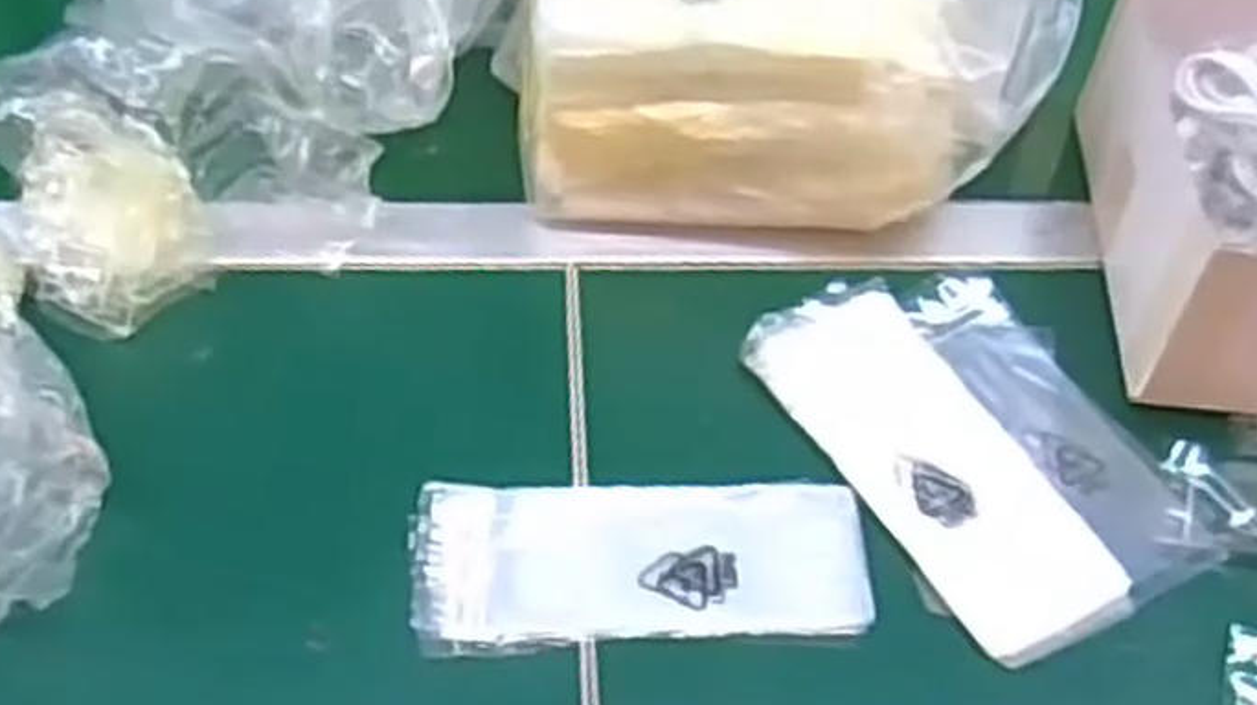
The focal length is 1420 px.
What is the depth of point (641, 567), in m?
0.545
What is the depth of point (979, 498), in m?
0.586
